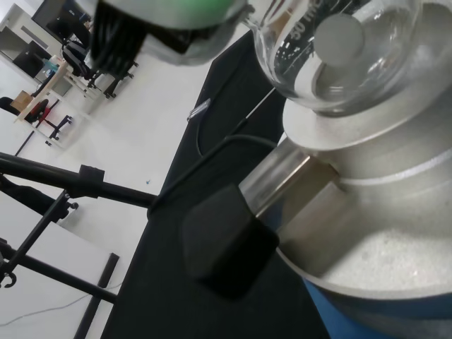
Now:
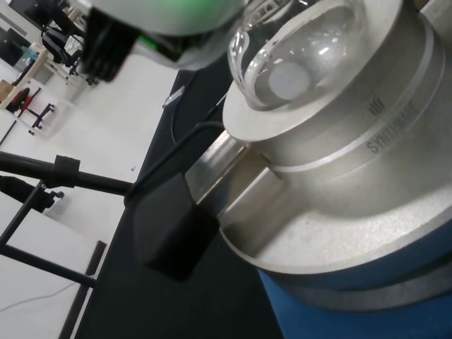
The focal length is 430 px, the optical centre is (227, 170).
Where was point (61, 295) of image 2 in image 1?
[72, 307]
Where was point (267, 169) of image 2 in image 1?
[331, 182]
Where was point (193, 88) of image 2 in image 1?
[220, 101]
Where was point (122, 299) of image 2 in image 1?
[146, 315]
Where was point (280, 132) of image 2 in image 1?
[361, 140]
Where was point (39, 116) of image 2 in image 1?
[56, 127]
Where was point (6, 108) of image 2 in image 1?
[25, 118]
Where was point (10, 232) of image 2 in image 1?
[30, 241]
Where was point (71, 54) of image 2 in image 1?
[90, 68]
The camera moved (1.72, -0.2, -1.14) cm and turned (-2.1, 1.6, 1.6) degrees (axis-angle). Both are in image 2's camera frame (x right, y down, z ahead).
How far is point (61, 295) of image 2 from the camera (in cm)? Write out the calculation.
Same point in image 1: (72, 307)
Lens distortion: small
Without the rotation = (72, 307) rotated by (2.1, -1.6, -1.6) degrees = (64, 296)
Disparity in x = 64 - 61 = 3 px, too small to triangulate
Depth by eye ≈ 194.9 cm
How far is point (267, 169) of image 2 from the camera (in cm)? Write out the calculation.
Same point in image 1: (331, 182)
Lens distortion: small
Without the rotation = (331, 182) rotated by (2.1, -1.6, -1.6) degrees = (318, 163)
Disparity in x = 318 - 267 = 51 px
Pixels from centre = 318 - 227 = 91 px
Depth = (focal length · move right - pixels from centre · move ahead) / disparity = (430 · 1.72 - 91 · (-1.14)) / 51 = (739.6 - (-103.74)) / 51 = 843.34 / 51 = 16.5 cm
